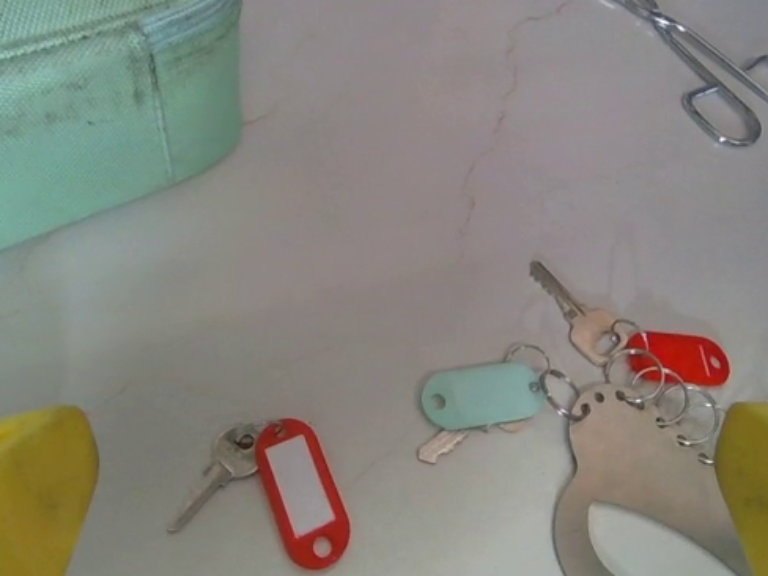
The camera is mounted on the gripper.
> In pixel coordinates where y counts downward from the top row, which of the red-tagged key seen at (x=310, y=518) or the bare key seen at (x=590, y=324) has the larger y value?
the red-tagged key
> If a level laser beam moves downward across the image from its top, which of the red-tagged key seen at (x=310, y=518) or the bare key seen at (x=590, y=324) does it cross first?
the bare key
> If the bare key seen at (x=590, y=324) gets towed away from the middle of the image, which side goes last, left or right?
left
